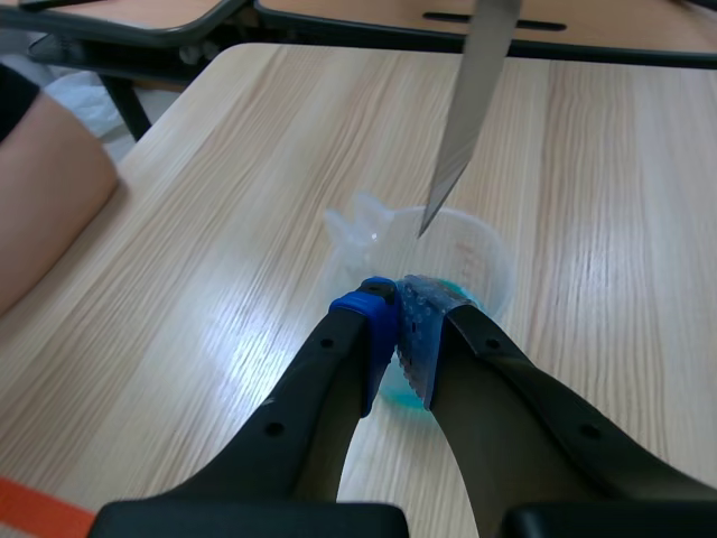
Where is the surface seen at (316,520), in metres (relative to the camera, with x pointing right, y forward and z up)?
(-0.004, 0.040, -0.022)

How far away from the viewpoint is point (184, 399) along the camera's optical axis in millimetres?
285

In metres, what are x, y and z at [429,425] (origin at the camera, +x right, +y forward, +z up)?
(0.040, 0.260, -0.087)

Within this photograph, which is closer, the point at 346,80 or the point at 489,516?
the point at 489,516

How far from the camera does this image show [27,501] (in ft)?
0.84

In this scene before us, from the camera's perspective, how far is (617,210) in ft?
1.13

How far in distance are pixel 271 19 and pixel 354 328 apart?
0.69m

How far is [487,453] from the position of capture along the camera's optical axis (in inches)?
2.61

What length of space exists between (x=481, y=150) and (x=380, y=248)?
200 millimetres

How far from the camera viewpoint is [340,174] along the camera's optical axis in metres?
0.40

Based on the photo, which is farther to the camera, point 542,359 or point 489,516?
point 542,359

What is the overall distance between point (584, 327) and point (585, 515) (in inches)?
10.96

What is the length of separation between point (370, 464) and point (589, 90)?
1.382ft

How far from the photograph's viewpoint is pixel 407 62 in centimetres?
51.1

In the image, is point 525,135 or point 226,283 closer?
point 226,283

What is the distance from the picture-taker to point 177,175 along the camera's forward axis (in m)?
0.42

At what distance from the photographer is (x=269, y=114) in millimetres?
472

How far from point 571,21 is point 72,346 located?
62.2cm

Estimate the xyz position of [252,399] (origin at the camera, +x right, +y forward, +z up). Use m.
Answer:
(-0.070, 0.281, -0.078)

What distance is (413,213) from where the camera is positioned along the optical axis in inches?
9.71

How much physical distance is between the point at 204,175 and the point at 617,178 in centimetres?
37.0

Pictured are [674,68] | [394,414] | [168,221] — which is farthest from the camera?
[674,68]

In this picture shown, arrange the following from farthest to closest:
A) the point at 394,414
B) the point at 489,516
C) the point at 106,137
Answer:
the point at 106,137, the point at 394,414, the point at 489,516
